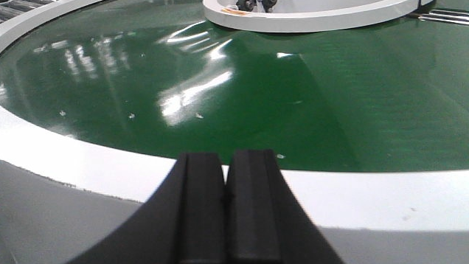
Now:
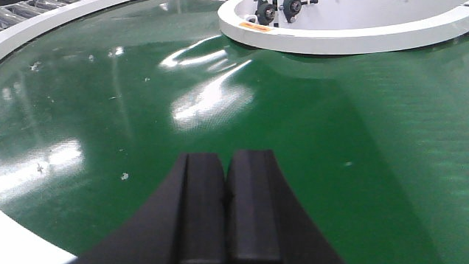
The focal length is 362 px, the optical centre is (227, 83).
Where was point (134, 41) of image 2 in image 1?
[128, 28]
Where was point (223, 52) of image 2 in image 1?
[206, 33]
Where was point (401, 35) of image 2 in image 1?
[352, 15]
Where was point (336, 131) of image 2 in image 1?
[293, 84]
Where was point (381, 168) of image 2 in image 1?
[321, 104]
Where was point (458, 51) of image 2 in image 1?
[400, 28]
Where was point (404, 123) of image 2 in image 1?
[344, 77]
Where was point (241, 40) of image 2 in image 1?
[222, 23]
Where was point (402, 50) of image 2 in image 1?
[353, 28]
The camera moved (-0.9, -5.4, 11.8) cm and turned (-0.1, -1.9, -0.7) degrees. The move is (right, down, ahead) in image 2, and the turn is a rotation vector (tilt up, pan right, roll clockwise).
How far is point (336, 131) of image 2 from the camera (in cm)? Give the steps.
Same point in image 1: (293, 84)
Lens distortion: small
Corrected for the turn = (293, 84) rotated by (0.1, 1.9, 0.7) degrees = (305, 84)
Parallax in y = 84 - 131 = -47 px
Pixels from centre = 84 - 83 = 1 px
Depth = (focal length * move down - pixels from centre * move ahead) / parallax = (362 * (-5.4) - 1 * 11.8) / (-47) = (-1954.8 - 11.8) / (-47) = -1966.6 / (-47) = 41.8 cm
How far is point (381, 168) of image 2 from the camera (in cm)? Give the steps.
Same point in image 1: (321, 104)
Lens distortion: small
Corrected for the turn = (321, 104) rotated by (0.1, 1.9, 0.7) degrees = (334, 105)
Parallax in y = 105 - 168 = -63 px
Pixels from centre = 105 - 83 = 22 px
Depth = (focal length * move down - pixels from centre * move ahead) / parallax = (362 * (-5.4) - 22 * 11.8) / (-63) = (-1954.8 - 259.6) / (-63) = -2214.4 / (-63) = 35.1 cm
